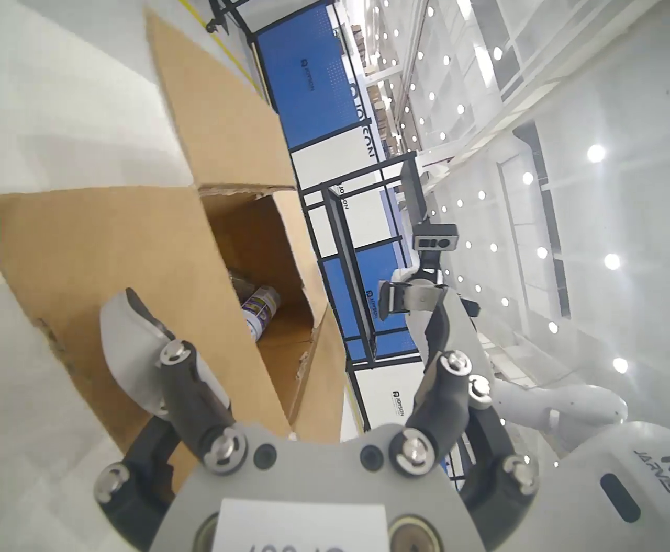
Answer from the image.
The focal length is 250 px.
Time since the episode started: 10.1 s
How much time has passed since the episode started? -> 10.1 seconds
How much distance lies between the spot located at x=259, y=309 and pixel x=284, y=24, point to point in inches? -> 156.3 inches.
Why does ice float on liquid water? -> Ice floats because it is less dense than liquid water.
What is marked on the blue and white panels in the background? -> Logos with lettering
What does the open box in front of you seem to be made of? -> It seems to be made of brown cardboard.
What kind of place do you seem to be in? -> It looks like a large indoor hall or industrial space with many ceiling lights.
